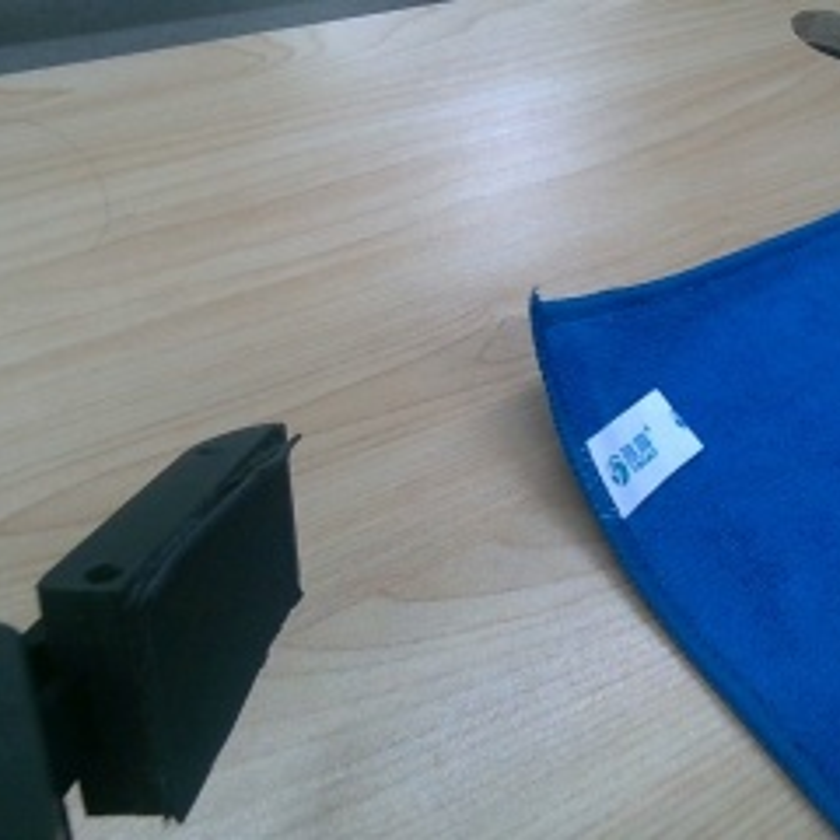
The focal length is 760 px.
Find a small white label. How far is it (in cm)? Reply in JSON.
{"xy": [642, 446], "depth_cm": 19.8}
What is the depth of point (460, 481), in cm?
19.3
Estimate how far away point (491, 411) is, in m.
0.21
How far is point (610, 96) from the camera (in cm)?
30.8
